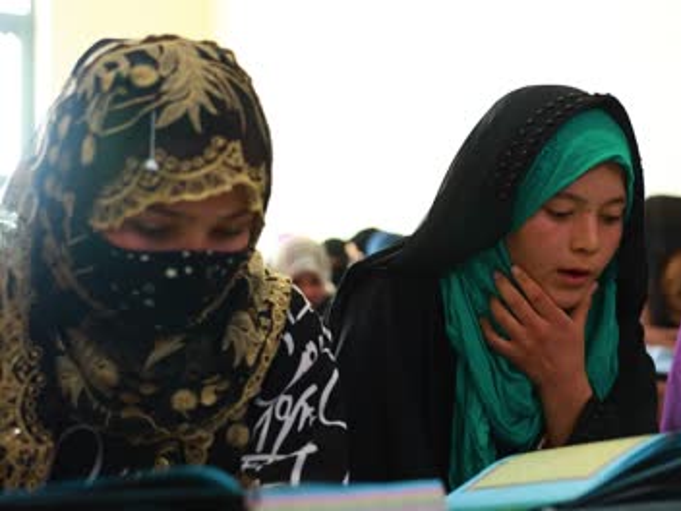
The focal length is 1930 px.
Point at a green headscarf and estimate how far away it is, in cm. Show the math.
Position in the image: (473, 285)
Endpoints: (461, 482), (592, 111)
Size in the image = sqrt((592 - 461)^2 + (482 - 111)^2) = 393 px
Real size: about 47.0 cm
Distance from the camera = focal length * real size / size in the image = 1930 * 47.0 / 393 = 230.8 cm
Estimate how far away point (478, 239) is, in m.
2.287
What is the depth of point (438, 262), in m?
2.322
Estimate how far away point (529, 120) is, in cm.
229.9
